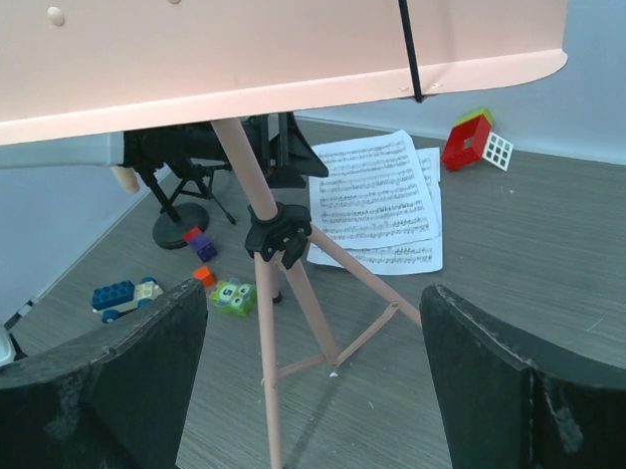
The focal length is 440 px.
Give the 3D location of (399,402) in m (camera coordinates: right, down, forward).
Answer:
(0.107, 0.208, 0.532)

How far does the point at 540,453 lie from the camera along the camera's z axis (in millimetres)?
69

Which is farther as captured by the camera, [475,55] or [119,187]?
[119,187]

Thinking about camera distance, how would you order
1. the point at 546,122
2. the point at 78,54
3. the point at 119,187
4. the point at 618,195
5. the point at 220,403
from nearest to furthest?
the point at 78,54 < the point at 220,403 < the point at 618,195 < the point at 546,122 < the point at 119,187

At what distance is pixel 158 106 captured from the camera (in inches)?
8.83

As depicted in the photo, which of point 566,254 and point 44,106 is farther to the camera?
point 566,254

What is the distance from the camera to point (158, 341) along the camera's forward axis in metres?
0.10

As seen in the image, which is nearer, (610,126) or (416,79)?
(416,79)

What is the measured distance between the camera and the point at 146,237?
0.86 metres

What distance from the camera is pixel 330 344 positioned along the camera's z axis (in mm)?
535

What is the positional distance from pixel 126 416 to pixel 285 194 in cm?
76.5

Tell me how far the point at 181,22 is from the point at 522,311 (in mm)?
538

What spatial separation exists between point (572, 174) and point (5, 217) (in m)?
1.00

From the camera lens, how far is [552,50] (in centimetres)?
18.1

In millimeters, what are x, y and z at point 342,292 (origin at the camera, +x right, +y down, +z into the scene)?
(45, 89, 662)

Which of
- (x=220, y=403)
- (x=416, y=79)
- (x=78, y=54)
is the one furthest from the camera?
(x=220, y=403)

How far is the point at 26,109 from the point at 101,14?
0.08 meters

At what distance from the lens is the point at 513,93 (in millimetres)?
731

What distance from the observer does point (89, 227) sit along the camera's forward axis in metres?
0.95

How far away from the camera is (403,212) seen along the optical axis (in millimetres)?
737

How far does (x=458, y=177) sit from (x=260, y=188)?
51.9 cm

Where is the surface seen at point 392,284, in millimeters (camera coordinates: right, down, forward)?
(119, 75, 649)
